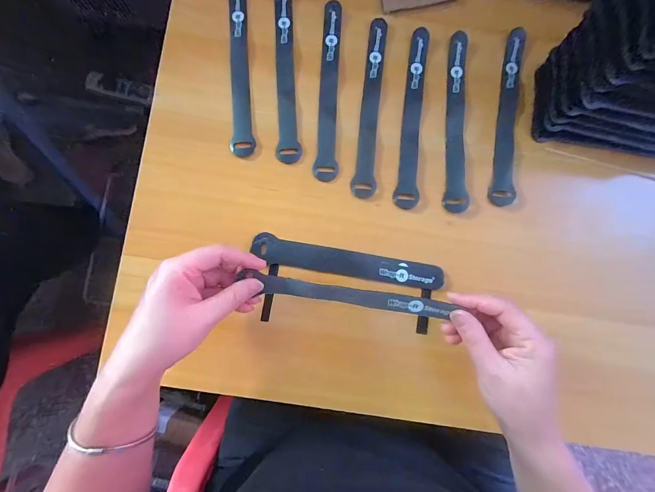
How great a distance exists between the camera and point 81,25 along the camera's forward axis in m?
0.829

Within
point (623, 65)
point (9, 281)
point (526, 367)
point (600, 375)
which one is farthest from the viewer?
point (9, 281)

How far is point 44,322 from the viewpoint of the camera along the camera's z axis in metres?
0.711

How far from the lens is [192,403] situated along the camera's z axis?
68.0 centimetres

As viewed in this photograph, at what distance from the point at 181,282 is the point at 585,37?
1.421 ft

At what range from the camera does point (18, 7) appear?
2.360 ft

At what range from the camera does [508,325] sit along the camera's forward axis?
0.231m

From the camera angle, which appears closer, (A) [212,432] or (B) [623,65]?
(B) [623,65]

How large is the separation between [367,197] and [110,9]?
108.4cm

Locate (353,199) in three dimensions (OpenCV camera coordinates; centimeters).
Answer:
(2.7, -5.0, 31.5)

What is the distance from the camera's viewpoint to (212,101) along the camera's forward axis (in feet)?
1.075

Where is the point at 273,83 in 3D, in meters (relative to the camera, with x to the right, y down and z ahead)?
(-0.061, -0.185, 0.335)

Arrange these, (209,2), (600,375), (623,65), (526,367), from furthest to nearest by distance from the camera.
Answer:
(600,375) → (209,2) → (623,65) → (526,367)

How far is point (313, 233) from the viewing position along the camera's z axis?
12.18 inches

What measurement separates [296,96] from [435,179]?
181 mm

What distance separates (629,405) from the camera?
357 millimetres

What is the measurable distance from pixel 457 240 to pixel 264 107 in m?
0.258

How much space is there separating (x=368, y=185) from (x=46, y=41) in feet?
3.413

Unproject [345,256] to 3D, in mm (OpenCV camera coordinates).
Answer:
(19, 11, 310)

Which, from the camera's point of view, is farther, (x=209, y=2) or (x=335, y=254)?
(x=209, y=2)

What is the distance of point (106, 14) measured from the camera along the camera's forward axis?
2.821 feet

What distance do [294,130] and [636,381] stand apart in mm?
489

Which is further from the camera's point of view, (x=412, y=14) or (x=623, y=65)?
(x=412, y=14)
